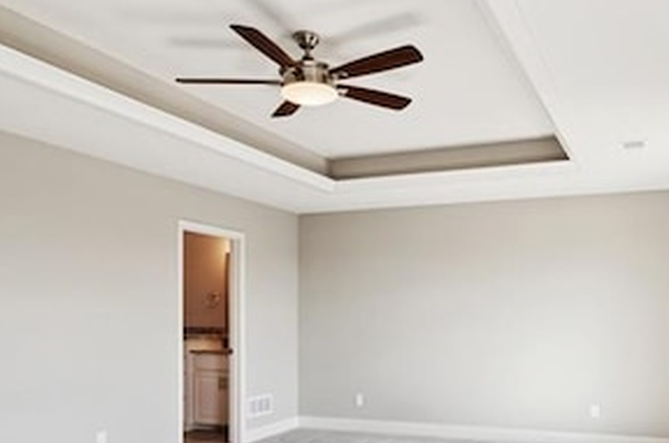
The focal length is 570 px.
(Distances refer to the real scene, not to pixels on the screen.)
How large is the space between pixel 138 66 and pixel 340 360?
12.0ft

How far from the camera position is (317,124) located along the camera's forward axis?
4.60 meters

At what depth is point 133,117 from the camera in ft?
12.2

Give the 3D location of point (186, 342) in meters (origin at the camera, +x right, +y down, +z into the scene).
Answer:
(-1.56, 1.41, 6.59)

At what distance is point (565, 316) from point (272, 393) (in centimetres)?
317

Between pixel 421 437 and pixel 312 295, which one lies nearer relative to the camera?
pixel 421 437

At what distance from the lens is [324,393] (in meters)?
6.29

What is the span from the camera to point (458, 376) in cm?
557

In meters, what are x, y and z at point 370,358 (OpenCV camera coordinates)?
(0.43, 1.53, 6.08)

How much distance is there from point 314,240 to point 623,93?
414cm

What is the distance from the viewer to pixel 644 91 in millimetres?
2968

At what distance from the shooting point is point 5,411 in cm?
401

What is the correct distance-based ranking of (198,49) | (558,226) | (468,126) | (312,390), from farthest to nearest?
(312,390), (558,226), (468,126), (198,49)

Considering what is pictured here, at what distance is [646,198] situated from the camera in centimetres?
497

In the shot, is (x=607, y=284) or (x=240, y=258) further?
(x=240, y=258)

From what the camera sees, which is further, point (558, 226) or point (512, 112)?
point (558, 226)

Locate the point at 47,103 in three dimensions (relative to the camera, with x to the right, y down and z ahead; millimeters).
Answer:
(-1489, -580, 3618)

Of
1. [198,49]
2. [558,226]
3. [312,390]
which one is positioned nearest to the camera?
[198,49]

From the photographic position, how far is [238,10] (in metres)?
2.99

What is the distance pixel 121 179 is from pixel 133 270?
0.71 meters

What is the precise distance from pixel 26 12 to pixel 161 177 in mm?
2054

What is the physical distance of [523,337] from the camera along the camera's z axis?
17.4 ft

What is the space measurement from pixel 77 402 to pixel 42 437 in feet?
1.05
